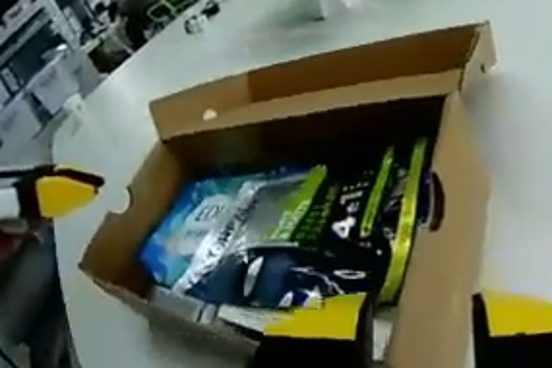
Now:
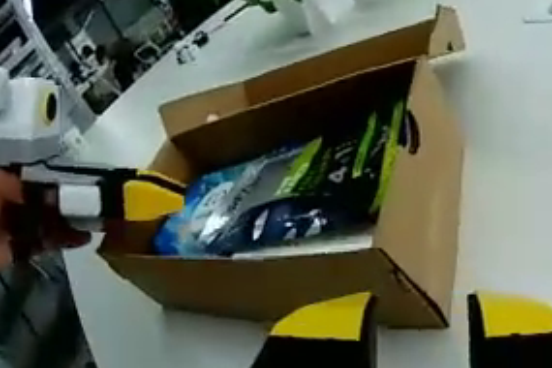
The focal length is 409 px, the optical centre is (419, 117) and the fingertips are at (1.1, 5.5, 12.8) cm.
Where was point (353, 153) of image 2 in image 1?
[362, 201]
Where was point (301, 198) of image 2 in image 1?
[300, 250]
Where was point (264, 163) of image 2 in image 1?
[262, 184]
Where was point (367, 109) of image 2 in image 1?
[382, 144]
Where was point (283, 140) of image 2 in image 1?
[285, 153]
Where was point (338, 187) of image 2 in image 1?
[343, 246]
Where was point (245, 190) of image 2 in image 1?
[238, 217]
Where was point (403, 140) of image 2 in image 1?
[425, 210]
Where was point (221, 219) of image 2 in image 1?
[214, 248]
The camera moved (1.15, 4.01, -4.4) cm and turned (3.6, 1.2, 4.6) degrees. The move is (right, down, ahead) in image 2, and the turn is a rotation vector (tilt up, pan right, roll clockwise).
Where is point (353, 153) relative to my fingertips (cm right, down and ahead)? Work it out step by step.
Same point in image 1: (362, 201)
Lens distortion: small
Without the rotation = (362, 201) rotated by (-3.6, -1.2, -4.6) degrees = (360, 233)
Shift in y = 233 - 153 = 80 px
Pixels from centre = 233 - 117 = 116 px
Depth = (focal length * move down - pixels from centre * move ahead) / shift = (409 * 4.01 - 116 * (-4.4)) / 80 = (1640.09 - (-510.4)) / 80 = 2150.49 / 80 = 26.9 cm
Right of the camera = (x - centre x) * depth / focal length = (353 - 419) * 26.9 / 409 = -4.3 cm
Down from the camera = (y - centre y) * depth / focal length = (153 - 117) * 26.9 / 409 = 2.4 cm
From the fingertips = (right, down, depth) - fingertips = (-4.3, 2.4, 26.9) - (1.1, 5.5, 12.8) = (-5.4, -3.1, 14.1) cm
Between the fingers? no
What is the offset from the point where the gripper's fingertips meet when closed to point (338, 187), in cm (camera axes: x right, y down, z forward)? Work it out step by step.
Same point in image 1: (343, 246)
Lens distortion: small
Without the rotation = (343, 246) rotated by (-3.6, -1.2, -4.6) degrees = (344, 282)
Shift in y = 282 - 187 = 95 px
Pixels from centre = 282 - 117 = 165 px
Depth = (focal length * move down - pixels from centre * move ahead) / shift = (409 * 4.01 - 165 * (-4.4)) / 95 = (1640.09 - (-726)) / 95 = 2366.09 / 95 = 24.9 cm
Right of the camera ~ -5.1 cm
Down from the camera ~ 4.4 cm
From the fingertips = (right, down, depth) - fingertips = (-5.1, 4.4, 24.9) - (1.1, 5.5, 12.8) = (-6.2, -1.1, 12.1) cm
Between the fingers? no
